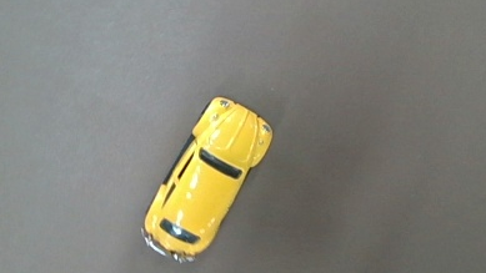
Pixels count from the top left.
What's the car at 206,177's width?
About 4.4 cm across.

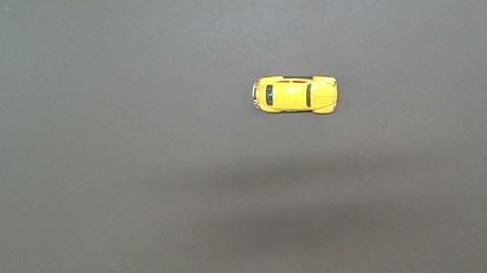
What's the yellow beetle car at 294,96's width?
About 4.3 cm across.

